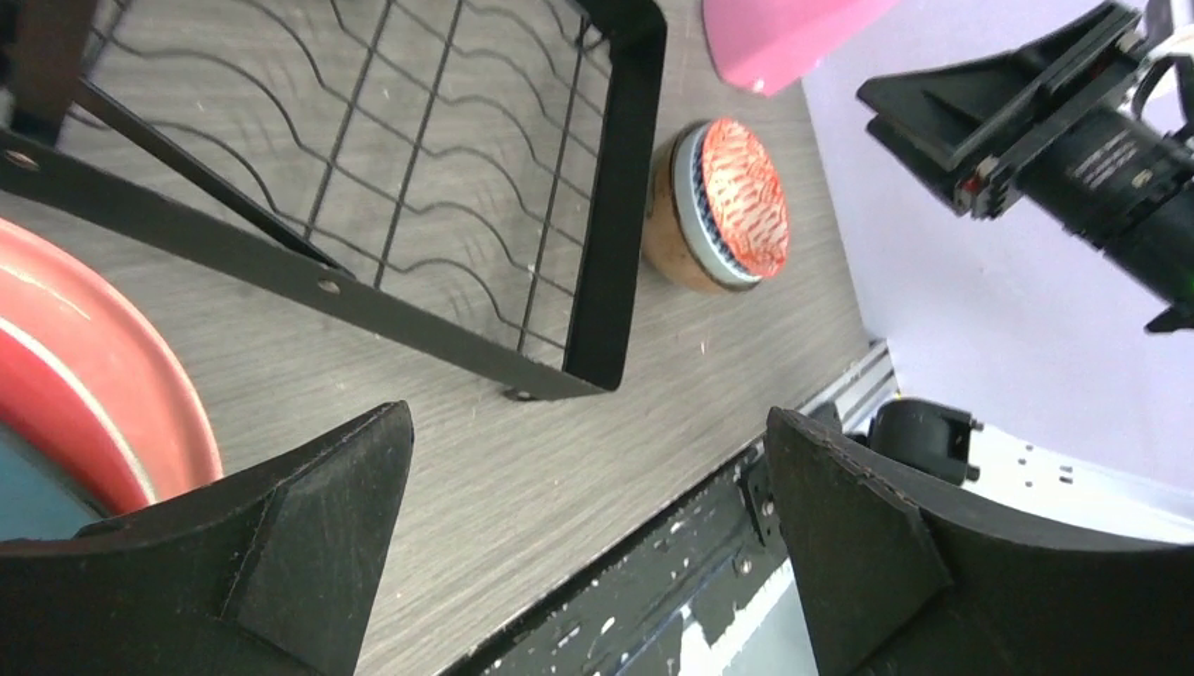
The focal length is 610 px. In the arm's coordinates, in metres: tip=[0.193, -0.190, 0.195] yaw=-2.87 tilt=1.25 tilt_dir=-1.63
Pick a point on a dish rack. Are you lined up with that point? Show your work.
Dish rack: at (404, 141)
Where the gripper would land, going straight down: (314, 449)
Gap right in the image ≈ 0.024 m
Gap up in the image ≈ 0.161 m
Image right, in the arm's axes = (cos(yaw), sin(yaw)) = (cos(-2.87), sin(-2.87)) = (-0.963, -0.268)
Image up, in the arm's axes = (-sin(yaw), cos(yaw)) = (0.268, -0.963)
Move = gap right × image right + gap up × image up = 0.024 × (-0.963, -0.268) + 0.161 × (0.268, -0.963) = (0.020, -0.161) m
New position = tip + move = (0.193, -0.190) + (0.020, -0.161) = (0.213, -0.351) m
Length of the move = √(0.020² + (-0.161)²) = 0.162 m
Lined up (within 0.02 m)? 0.162 ≥ 0.02, so no
